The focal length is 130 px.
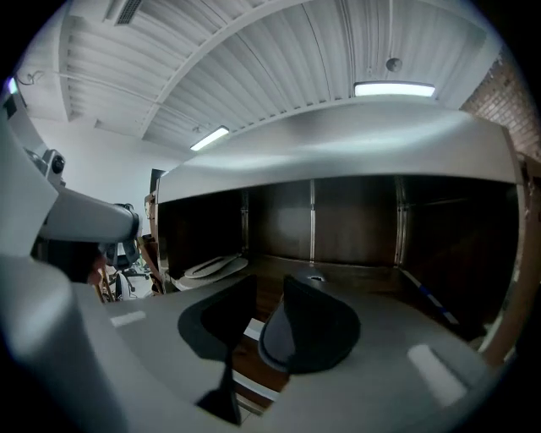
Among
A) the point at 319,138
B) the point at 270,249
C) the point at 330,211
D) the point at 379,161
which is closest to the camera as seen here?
the point at 379,161

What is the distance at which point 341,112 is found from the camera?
0.091 metres

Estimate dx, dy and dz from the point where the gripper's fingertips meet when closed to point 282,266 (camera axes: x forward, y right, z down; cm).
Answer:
(36.1, 6.5, 15.5)

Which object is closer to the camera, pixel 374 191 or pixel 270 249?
pixel 374 191

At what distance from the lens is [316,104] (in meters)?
1.767

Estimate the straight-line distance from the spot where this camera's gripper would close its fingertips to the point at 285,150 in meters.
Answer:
0.120

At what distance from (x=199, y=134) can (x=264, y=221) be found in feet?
10.313

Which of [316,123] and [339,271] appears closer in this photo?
[316,123]

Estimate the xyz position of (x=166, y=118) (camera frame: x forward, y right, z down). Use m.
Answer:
(1.769, -1.999, -1.868)

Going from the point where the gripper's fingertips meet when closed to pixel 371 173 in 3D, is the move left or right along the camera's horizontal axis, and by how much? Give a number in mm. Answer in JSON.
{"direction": "right", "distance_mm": 92}

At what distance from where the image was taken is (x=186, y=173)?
21.5 centimetres

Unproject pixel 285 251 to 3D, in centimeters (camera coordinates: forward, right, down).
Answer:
(57.3, 8.1, 17.9)

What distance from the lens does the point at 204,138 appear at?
215.1 cm

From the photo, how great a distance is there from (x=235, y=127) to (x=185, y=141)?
144.1 centimetres

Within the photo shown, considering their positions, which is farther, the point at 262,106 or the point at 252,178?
the point at 262,106

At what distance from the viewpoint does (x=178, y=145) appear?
9.021 ft

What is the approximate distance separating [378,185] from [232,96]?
7.841ft

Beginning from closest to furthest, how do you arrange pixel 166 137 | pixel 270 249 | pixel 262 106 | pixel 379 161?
1. pixel 379 161
2. pixel 270 249
3. pixel 262 106
4. pixel 166 137

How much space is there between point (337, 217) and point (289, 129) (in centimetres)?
44.8

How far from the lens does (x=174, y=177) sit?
245mm

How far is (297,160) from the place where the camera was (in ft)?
0.376

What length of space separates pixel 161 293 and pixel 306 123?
61.1cm

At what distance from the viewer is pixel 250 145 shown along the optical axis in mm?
140

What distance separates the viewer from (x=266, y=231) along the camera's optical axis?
24.70 inches

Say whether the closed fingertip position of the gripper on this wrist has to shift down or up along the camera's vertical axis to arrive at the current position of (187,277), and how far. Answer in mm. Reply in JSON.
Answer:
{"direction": "down", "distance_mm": 139}

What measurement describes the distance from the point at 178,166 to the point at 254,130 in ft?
0.669

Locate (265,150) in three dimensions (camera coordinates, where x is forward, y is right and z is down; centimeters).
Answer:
(13.1, -0.3, -6.8)
